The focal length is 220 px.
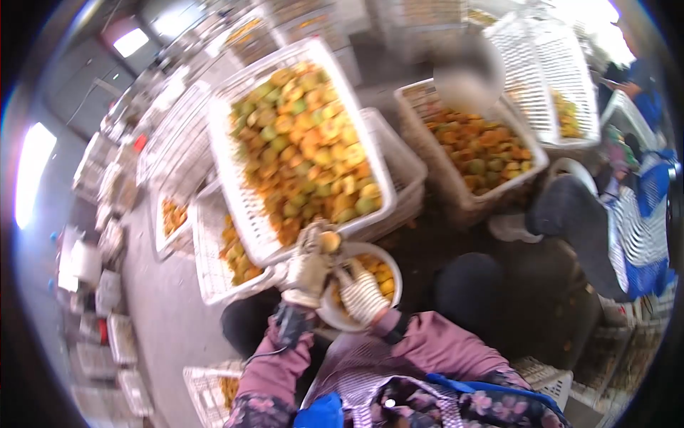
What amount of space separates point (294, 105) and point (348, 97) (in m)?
0.155

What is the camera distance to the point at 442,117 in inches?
32.33

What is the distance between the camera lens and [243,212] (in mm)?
493

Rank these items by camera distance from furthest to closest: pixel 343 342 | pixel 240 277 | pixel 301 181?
pixel 240 277 → pixel 301 181 → pixel 343 342

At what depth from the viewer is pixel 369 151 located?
1.564 feet

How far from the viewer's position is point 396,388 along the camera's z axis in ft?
0.783

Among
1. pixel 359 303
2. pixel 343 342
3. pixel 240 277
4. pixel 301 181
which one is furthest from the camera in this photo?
pixel 240 277

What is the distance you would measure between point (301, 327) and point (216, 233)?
76.1cm

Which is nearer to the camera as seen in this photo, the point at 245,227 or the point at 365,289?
the point at 365,289

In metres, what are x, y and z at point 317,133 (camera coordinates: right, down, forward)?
(-0.088, -0.222, 0.534)

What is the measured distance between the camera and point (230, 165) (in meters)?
0.495

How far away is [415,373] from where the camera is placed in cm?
33.5

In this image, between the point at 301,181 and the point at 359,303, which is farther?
the point at 301,181

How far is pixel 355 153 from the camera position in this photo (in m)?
0.519

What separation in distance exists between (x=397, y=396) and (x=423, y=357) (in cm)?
9.2

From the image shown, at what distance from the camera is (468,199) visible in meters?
0.550

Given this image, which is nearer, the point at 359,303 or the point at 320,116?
the point at 359,303

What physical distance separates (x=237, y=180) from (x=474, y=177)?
2.294 feet

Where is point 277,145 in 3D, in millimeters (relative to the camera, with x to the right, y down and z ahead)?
(-204, -206, 559)

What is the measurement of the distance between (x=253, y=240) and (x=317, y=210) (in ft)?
0.703

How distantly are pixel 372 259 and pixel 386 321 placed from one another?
0.328 metres

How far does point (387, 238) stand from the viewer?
2.628 feet

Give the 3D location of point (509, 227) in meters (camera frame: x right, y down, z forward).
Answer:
(0.592, 0.031, 0.662)
